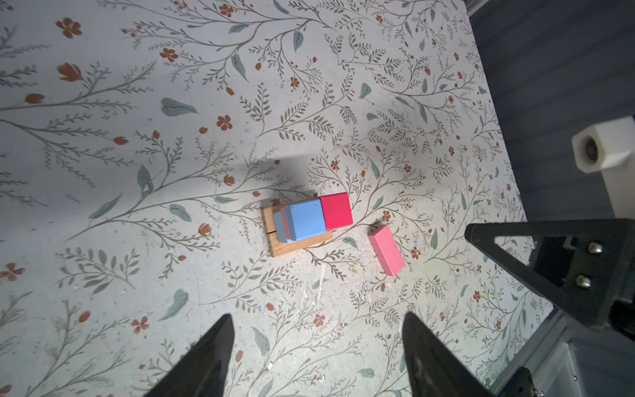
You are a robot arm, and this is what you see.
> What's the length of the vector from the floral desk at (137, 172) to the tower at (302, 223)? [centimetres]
16.0
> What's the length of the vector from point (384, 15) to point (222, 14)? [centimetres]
28.5
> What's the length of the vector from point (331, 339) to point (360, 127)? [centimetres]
27.0
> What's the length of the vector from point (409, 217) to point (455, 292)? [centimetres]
15.0
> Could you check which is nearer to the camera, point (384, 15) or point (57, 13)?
point (57, 13)
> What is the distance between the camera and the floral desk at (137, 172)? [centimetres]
20.6
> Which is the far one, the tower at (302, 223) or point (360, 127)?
point (360, 127)
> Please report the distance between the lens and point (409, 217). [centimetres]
35.3
